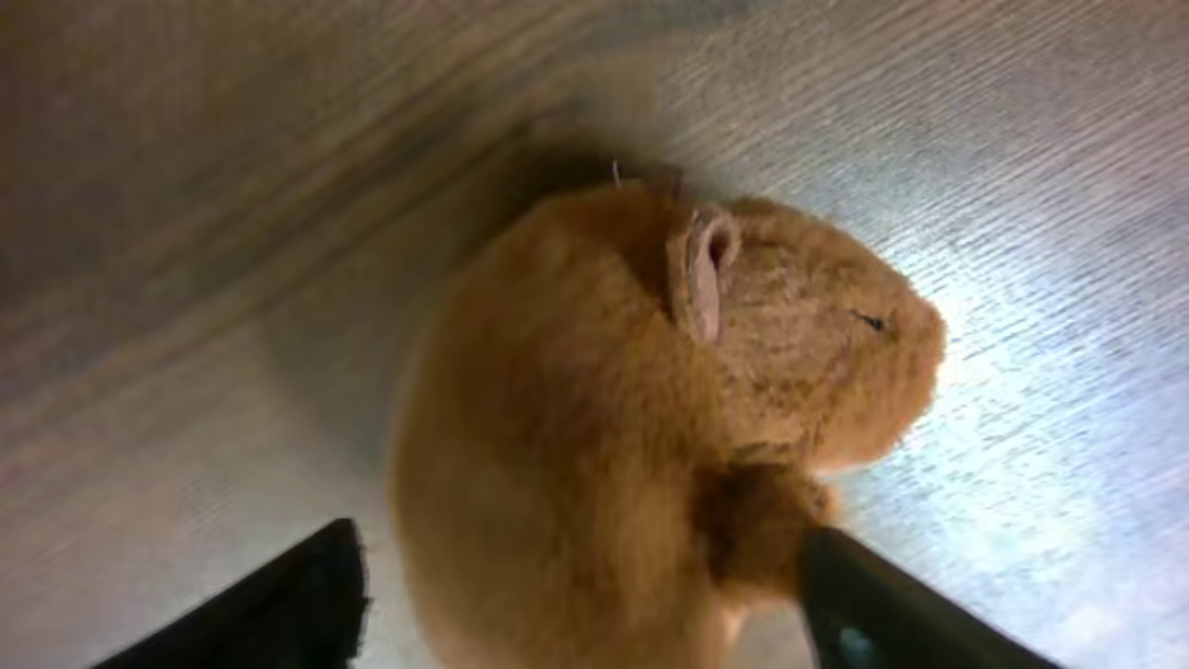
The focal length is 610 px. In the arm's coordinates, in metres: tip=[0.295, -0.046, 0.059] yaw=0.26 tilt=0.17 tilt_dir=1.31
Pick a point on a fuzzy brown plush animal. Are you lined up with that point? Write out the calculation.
Fuzzy brown plush animal: at (614, 409)
Where the gripper would land: (587, 549)
Error right in the picture ≈ 0.005 m
Error up in the picture ≈ 0.019 m
Picture right, in the arm's axes = (cos(yaw), sin(yaw)) = (cos(0.26), sin(0.26)) = (0.966, 0.257)
Picture up, in the arm's axes = (-sin(yaw), cos(yaw)) = (-0.257, 0.966)
Move = error right × picture right + error up × picture up = 0.005 × (0.966, 0.257) + 0.019 × (-0.257, 0.966) = (0.000, 0.020) m
Goal = tip + move = (0.295, -0.046) + (0.000, 0.020) = (0.295, -0.026) m
Distance to move = √(0.000² + 0.020²) = 0.02000 m
Lined up (within 0.02 m)? 0.02000 ≥ 0.02, so no
